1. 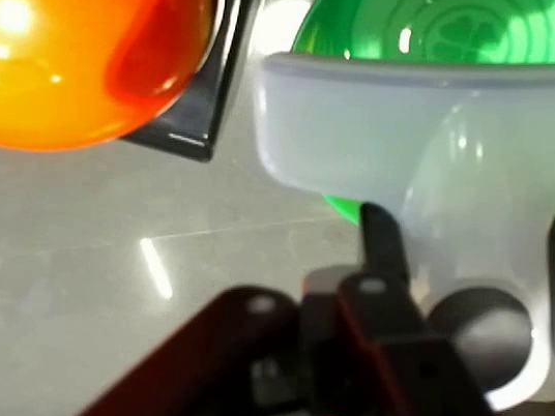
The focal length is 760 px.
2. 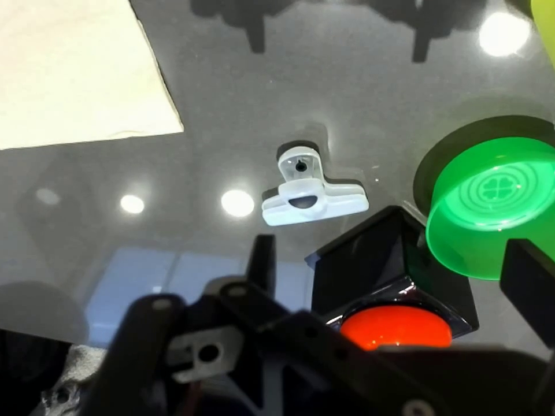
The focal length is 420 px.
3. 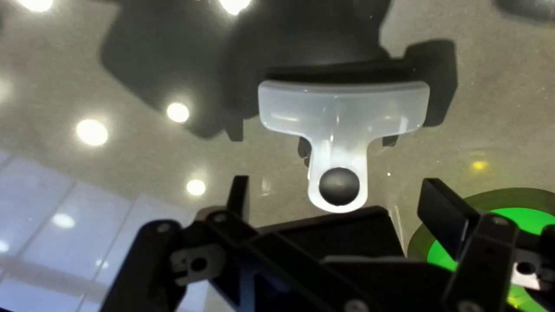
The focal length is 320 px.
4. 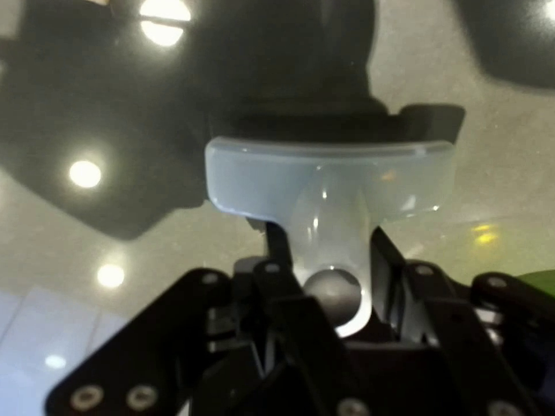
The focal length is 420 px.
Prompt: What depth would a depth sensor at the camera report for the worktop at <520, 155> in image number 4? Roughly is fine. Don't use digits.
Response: One hundred eighty-two millimetres.

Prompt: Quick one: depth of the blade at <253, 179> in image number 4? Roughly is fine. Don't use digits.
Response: One hundred fifty-two millimetres.

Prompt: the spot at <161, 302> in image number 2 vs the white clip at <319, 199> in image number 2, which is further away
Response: The white clip at <319, 199> in image number 2.

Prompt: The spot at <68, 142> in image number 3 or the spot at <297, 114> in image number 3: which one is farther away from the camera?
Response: The spot at <68, 142> in image number 3.

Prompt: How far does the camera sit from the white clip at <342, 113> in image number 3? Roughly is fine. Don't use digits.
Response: One hundred sixty-five millimetres.

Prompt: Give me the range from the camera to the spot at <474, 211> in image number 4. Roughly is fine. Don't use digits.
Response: One hundred ninety-seven millimetres.

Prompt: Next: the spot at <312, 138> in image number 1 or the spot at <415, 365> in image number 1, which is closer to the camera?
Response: The spot at <415, 365> in image number 1.

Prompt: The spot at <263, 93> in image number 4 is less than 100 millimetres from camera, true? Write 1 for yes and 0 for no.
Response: 0

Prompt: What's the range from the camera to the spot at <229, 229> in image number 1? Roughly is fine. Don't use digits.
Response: Three hundred forty-two millimetres.

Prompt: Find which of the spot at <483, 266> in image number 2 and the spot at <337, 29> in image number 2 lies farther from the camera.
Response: The spot at <483, 266> in image number 2.

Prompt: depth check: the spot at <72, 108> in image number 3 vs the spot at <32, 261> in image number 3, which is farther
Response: The spot at <32, 261> in image number 3.

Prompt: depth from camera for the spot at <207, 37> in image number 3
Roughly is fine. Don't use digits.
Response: One hundred sixty-seven millimetres.

